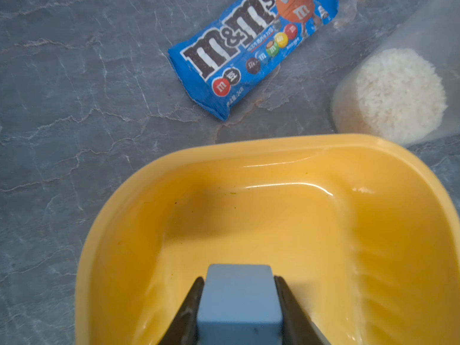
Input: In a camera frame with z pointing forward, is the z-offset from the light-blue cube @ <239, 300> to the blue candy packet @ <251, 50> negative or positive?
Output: positive
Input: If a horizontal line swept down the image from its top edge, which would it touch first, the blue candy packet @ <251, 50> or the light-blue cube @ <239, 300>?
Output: the blue candy packet
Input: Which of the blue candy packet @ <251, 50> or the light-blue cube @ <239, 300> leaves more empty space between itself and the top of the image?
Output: the light-blue cube
